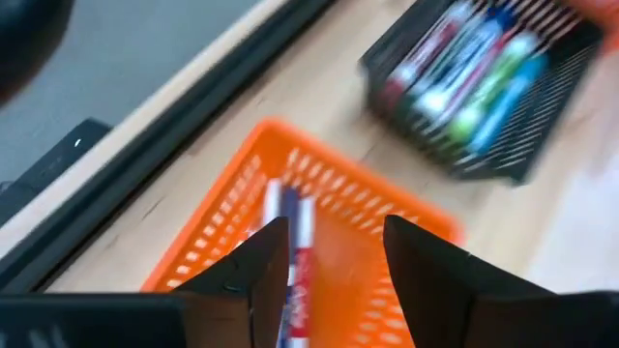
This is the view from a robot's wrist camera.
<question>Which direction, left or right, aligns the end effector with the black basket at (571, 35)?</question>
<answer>right</answer>
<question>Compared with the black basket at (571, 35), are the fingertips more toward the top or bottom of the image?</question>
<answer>bottom</answer>
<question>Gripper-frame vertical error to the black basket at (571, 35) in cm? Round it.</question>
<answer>up: 8</answer>
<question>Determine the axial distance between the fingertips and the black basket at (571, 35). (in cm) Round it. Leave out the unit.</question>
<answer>15</answer>
